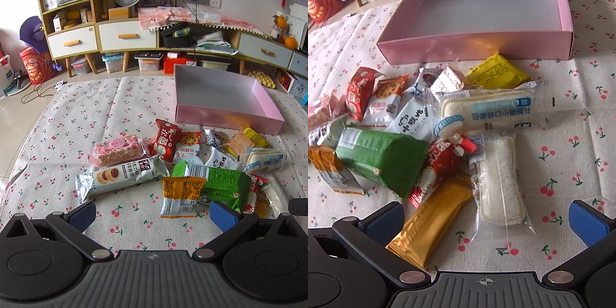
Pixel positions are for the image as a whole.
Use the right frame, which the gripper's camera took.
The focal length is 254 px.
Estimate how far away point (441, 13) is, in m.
0.376
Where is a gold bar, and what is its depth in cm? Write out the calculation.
Location: (435, 217)
Opposite edges: (420, 206), (450, 226)
Size in pixels = √((450 − 420)² + (226 − 206)²) = 36 px
Actual size ≈ 3.2 cm
Depth = focal length × actual size ÷ size in pixels = 254 × 3.2 ÷ 36 = 22.6 cm
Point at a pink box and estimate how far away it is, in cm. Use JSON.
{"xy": [480, 44], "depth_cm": 28.6}
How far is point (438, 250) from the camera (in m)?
0.209
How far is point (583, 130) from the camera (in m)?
0.242
